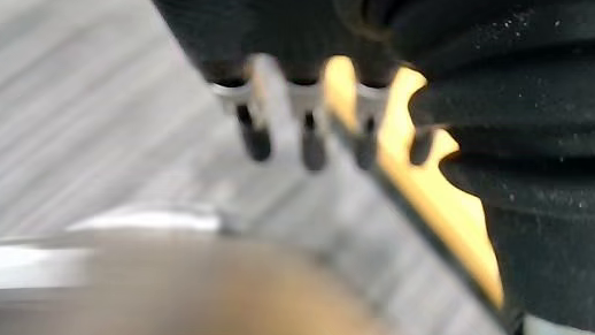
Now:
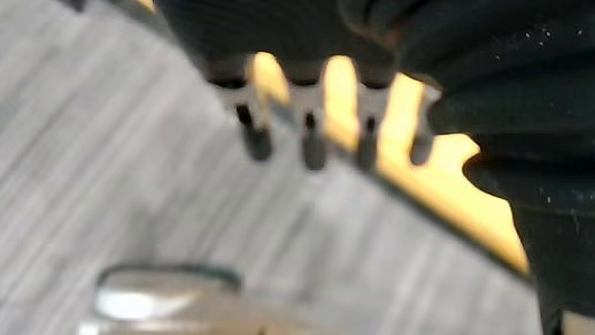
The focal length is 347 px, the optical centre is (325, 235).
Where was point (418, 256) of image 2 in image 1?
[402, 263]
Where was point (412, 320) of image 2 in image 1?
[379, 321]
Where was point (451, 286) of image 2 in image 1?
[425, 301]
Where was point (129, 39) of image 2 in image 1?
out of view
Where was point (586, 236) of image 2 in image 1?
on the gripper
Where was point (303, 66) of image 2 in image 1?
on the gripper
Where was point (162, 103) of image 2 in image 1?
hidden
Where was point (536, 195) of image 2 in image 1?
on the gripper
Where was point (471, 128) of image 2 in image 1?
on the gripper
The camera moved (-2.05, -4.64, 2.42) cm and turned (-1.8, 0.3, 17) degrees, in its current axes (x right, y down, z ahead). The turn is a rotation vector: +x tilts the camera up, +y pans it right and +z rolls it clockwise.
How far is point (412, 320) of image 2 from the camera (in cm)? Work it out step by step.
In image 1: (379, 321)
Lens distortion: small
Corrected for the turn = (379, 321) rotated by (1.8, -0.3, -17) degrees = (398, 291)
Disparity in y = 291 - 320 = -29 px
Pixels from centre = 291 - 235 = 56 px
Depth = (focal length * move down - pixels from centre * move ahead) / disparity = (347 * (-4.64) - 56 * 2.42) / (-29) = (-1610.08 - 135.52) / (-29) = -1745.6 / (-29) = 60.2 cm
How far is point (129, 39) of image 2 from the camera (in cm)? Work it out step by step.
In image 1: out of view, so can't triangulate
Depth ~ 52.0 cm
